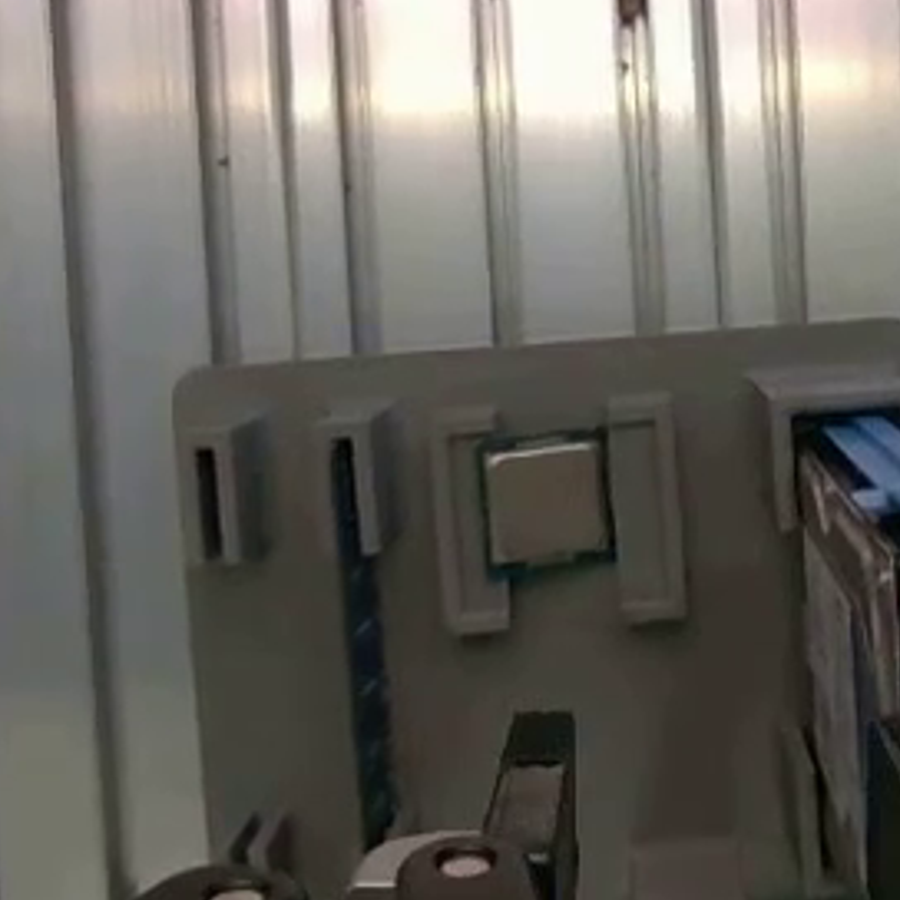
the small square chip seen at (554, 504) width across: 32mm.
point-to-point distance the holder seen at (289, 411)–the small square chip seen at (554, 504): 77mm.
